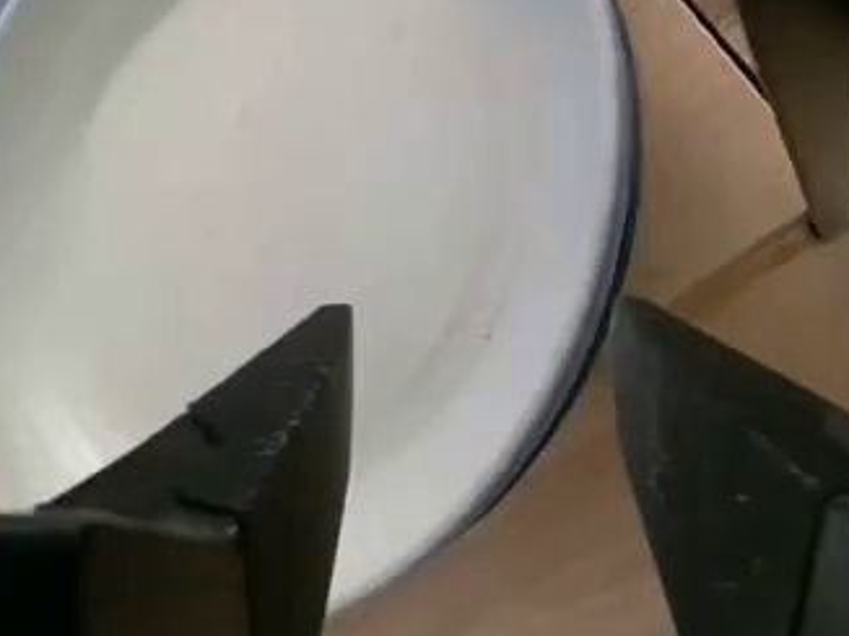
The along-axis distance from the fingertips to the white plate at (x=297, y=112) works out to 12 centimeters.
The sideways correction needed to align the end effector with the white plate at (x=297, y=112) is 4 centimeters left.
